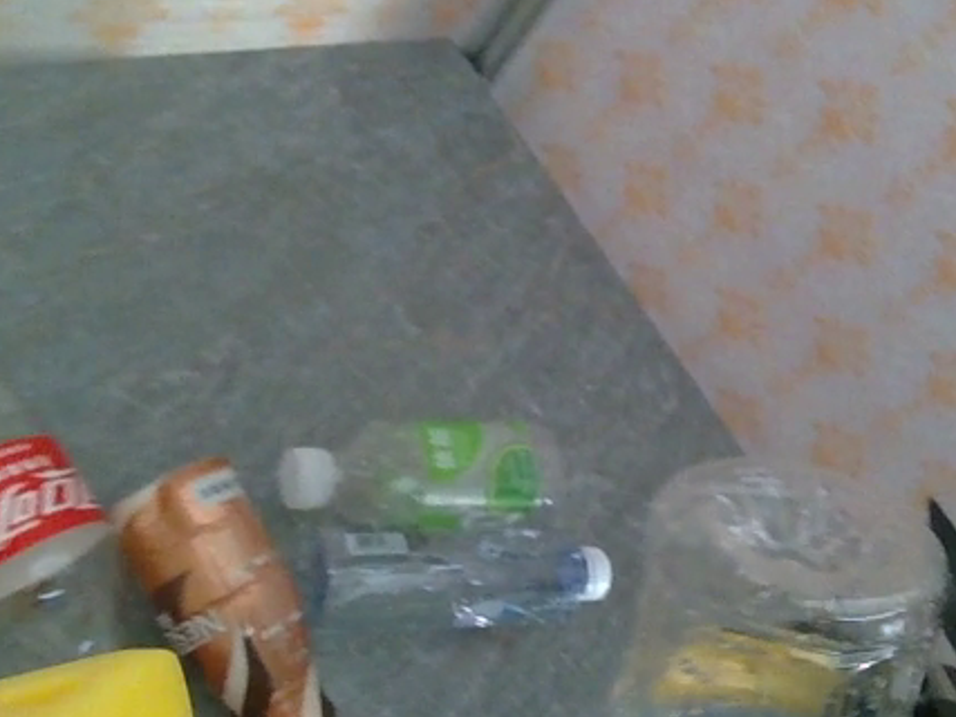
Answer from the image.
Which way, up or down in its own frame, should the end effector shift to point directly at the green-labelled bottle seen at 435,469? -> down
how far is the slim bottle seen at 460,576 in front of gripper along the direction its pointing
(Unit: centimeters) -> 29
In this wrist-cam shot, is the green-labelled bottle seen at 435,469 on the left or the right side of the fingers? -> left
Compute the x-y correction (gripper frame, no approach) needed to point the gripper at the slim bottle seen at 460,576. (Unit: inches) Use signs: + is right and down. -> [-3, 9]
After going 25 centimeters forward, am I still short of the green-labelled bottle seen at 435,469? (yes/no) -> Yes.
